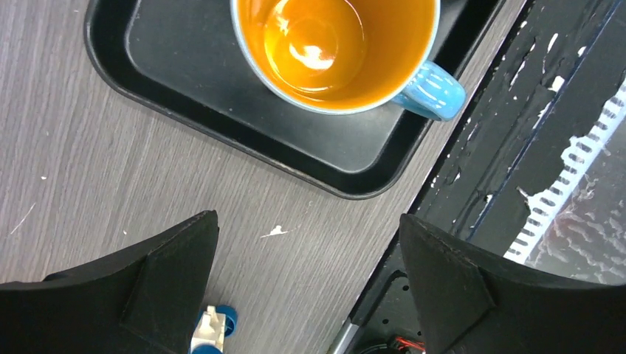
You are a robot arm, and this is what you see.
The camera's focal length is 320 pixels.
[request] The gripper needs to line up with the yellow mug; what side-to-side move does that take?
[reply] 1.9 centimetres to the right.
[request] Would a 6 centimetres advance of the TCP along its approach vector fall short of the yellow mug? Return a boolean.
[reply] True
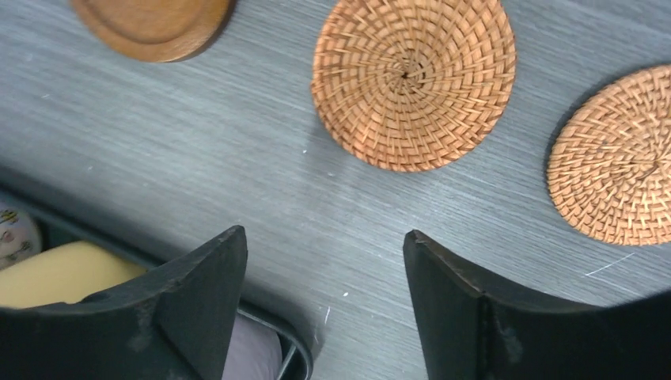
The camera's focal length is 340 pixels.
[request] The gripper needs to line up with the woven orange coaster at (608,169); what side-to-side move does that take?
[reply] 15.3 centimetres to the right.
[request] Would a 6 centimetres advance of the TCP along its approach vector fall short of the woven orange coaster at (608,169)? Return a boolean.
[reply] False
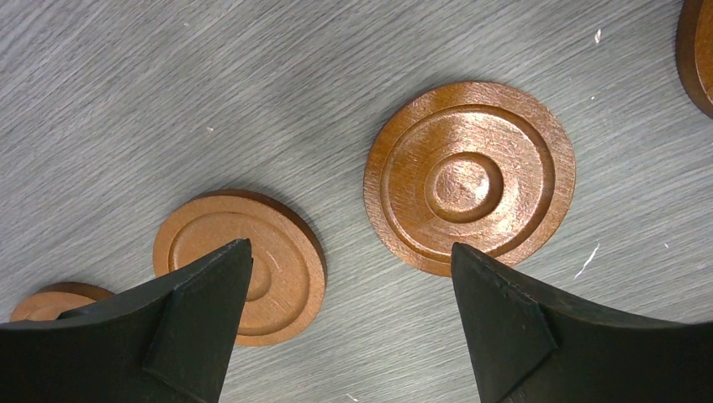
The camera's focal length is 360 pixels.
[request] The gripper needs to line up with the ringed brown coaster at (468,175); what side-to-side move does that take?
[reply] 6.3 centimetres to the right.
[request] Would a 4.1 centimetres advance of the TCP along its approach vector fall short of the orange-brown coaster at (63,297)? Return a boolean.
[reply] False
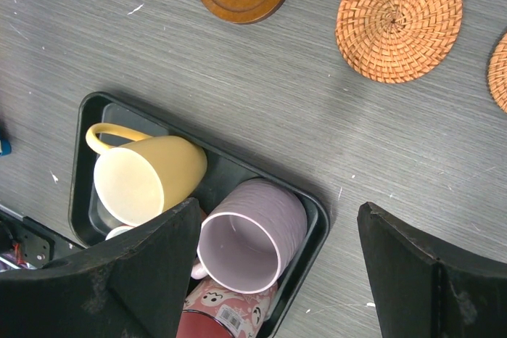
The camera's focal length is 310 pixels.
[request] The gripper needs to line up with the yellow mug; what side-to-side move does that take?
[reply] 12.1 centimetres to the left.
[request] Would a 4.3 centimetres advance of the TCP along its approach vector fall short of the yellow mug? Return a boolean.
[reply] True
